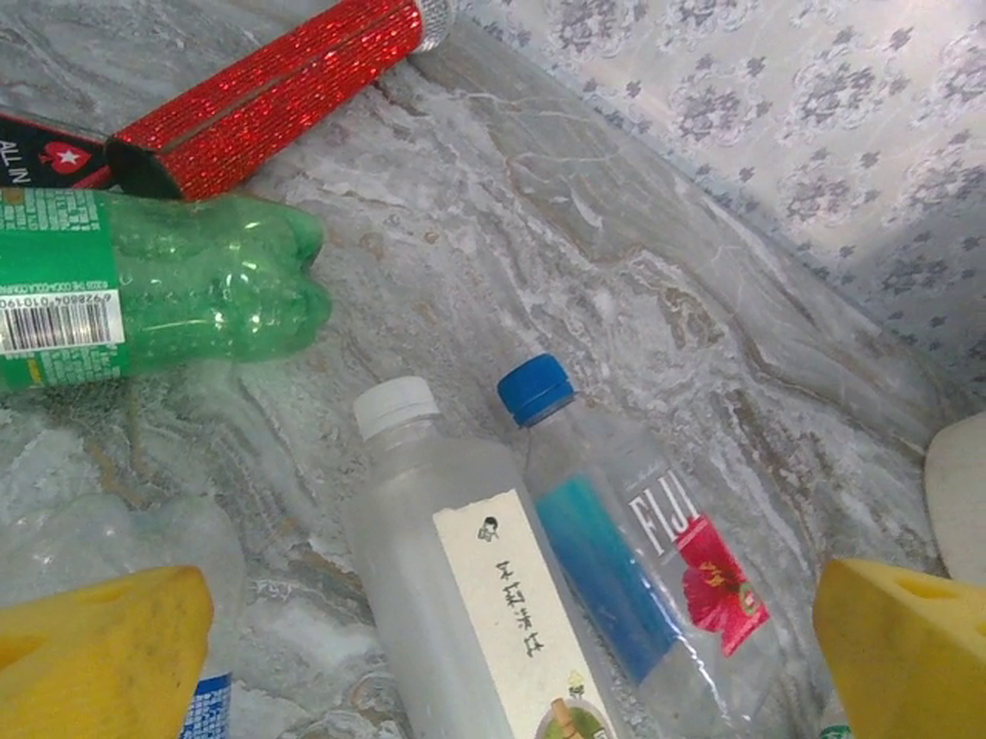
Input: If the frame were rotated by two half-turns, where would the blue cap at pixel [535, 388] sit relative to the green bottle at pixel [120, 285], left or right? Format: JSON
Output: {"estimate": "right"}
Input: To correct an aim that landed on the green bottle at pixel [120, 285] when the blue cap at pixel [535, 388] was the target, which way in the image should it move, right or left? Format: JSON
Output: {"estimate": "right"}
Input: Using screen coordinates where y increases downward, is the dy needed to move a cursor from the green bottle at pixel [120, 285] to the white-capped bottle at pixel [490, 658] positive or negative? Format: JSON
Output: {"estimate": "positive"}
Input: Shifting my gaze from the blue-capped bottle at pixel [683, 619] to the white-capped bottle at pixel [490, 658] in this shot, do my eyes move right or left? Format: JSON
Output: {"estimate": "left"}
